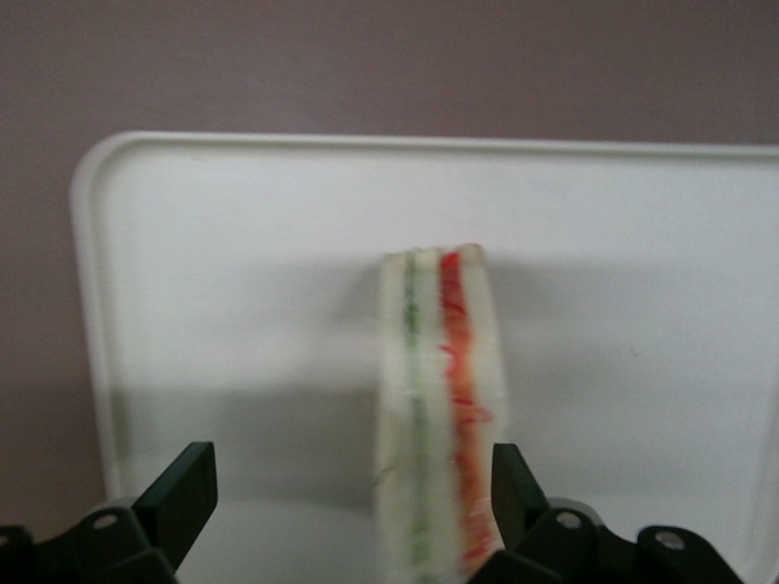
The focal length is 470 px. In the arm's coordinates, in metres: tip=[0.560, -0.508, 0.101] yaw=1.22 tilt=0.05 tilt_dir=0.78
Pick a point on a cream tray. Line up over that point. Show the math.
Cream tray: at (244, 304)
Going straight down, the gripper lands at: (361, 365)
Error right in the image: about -0.060 m
Error up in the image: about 0.035 m
Image right, in the arm's axes = (cos(yaw), sin(yaw)) = (cos(1.22), sin(1.22)) = (0.344, 0.939)
Image up, in the arm's axes = (-sin(yaw), cos(yaw)) = (-0.939, 0.344)
Move = error right * image right + error up * image up = -0.060 * (0.344, 0.939) + 0.035 * (-0.939, 0.344) = (-0.054, -0.044) m
Goal = tip + move = (0.560, -0.508) + (-0.054, -0.044) = (0.506, -0.552) m
Distance to move = sqrt((-0.054)^2 + (-0.044)^2) = 0.070 m
Lined up before the move (within 0.02 m)? 0.070 >= 0.02, so no
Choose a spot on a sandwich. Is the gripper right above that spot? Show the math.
Sandwich: at (438, 413)
Going straight down, the gripper lands at: (361, 365)
Error right in the image: about 0.031 m
Error up in the image: about 0.005 m (measured parallel to the ground, though from here the point appears below the landing spot)
Image right, in the arm's axes = (cos(yaw), sin(yaw)) = (cos(1.22), sin(1.22)) = (0.344, 0.939)
Image up, in the arm's axes = (-sin(yaw), cos(yaw)) = (-0.939, 0.344)
Move = error right * image right + error up * image up = 0.031 * (0.344, 0.939) + 0.005 * (-0.939, 0.344) = (0.006, 0.031) m
Goal = tip + move = (0.560, -0.508) + (0.006, 0.031) = (0.566, -0.477) m
Distance to move = sqrt(0.006^2 + 0.031^2) = 0.032 m
Lined up (within 0.02 m)? 0.032 >= 0.02, so no
